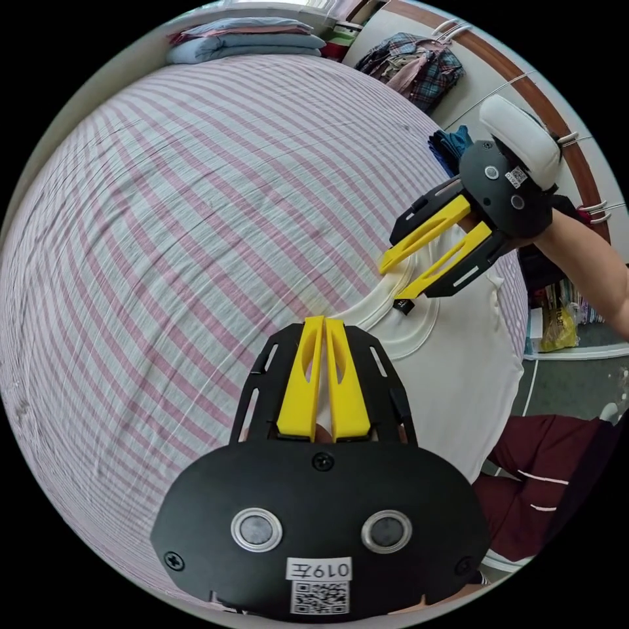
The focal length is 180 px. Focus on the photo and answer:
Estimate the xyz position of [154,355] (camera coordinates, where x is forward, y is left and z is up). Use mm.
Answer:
(152, 179, -41)

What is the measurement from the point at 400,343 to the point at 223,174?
1.075 feet

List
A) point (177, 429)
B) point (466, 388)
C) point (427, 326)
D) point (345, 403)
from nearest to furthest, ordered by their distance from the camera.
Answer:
point (345, 403), point (177, 429), point (427, 326), point (466, 388)

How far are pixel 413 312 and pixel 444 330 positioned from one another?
8.4 centimetres

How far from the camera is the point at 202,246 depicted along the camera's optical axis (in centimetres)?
17.1

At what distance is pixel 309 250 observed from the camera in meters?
0.208

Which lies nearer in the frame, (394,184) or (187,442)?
(187,442)

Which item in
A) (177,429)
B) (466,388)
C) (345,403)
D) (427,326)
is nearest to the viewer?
(345,403)

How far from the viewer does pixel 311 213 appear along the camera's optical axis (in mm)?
212

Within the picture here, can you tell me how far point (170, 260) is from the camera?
159 millimetres

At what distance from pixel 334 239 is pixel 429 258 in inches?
6.66

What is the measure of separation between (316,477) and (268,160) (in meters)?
0.316

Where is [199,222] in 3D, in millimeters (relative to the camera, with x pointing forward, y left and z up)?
(170, 136, 110)

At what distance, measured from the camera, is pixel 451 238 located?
0.987 ft

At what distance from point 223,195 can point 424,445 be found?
0.484m

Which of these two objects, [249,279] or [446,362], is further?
[446,362]

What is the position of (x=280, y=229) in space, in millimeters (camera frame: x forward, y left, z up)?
(198, 43, 103)

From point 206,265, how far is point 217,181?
118 millimetres

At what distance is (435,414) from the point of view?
25.4 cm

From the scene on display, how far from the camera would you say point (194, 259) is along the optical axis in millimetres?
168

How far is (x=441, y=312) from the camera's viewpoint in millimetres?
272

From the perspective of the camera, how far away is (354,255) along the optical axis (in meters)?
0.228

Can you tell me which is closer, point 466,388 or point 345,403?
point 345,403
